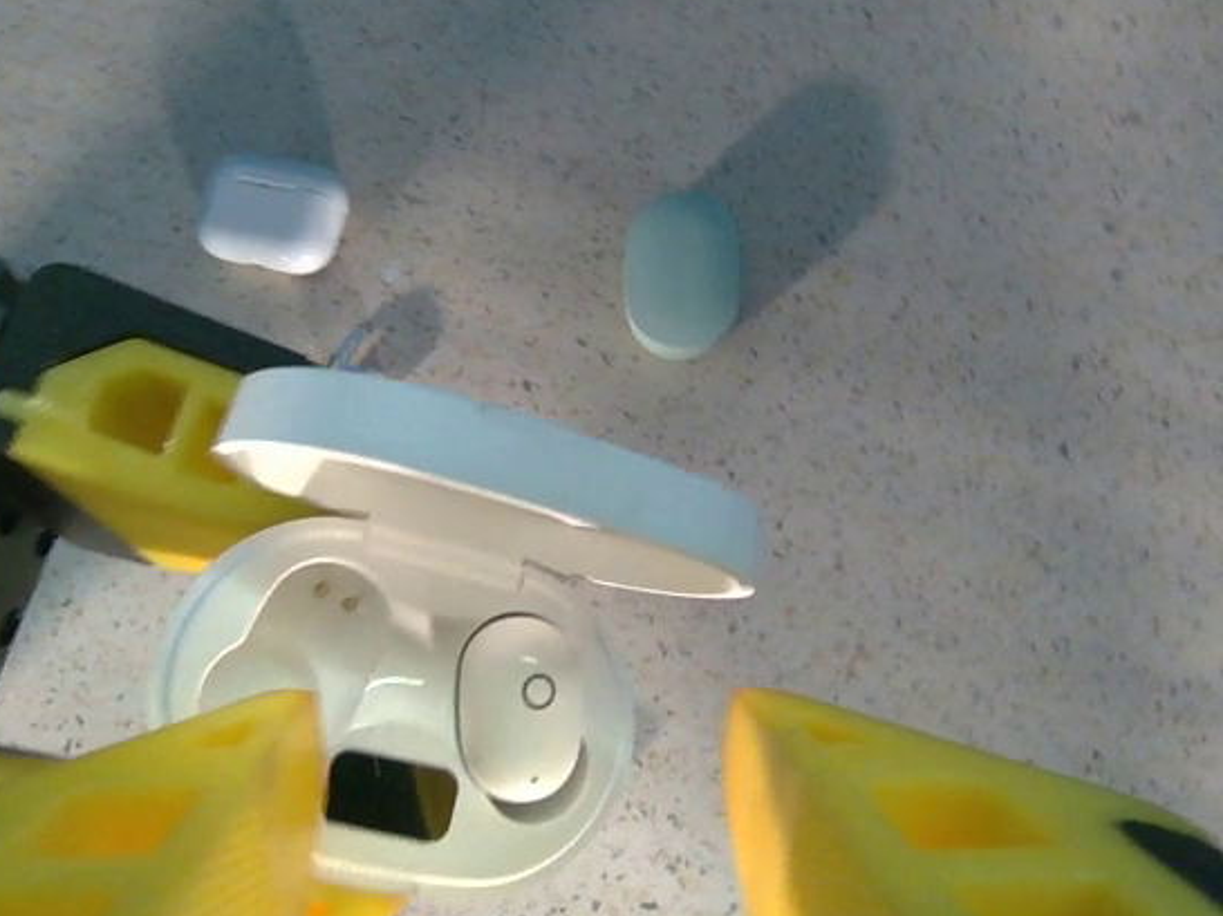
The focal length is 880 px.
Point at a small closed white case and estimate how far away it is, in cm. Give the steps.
Pixel: (272, 213)
Endpoints: (204, 199), (343, 227)
Apparent size = √((343 - 204)² + (227 - 199)²) = 142 px
Physical size ≈ 5.7 cm
Depth = focal length × physical size / apparent size = 880 × 5.7 / 142 = 35.3 cm
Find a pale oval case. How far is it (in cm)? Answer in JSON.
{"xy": [682, 274], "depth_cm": 30.7}
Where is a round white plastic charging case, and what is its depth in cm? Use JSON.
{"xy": [397, 728], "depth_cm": 10.2}
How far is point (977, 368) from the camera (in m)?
0.312
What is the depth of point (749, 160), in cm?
34.0
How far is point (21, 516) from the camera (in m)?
0.143
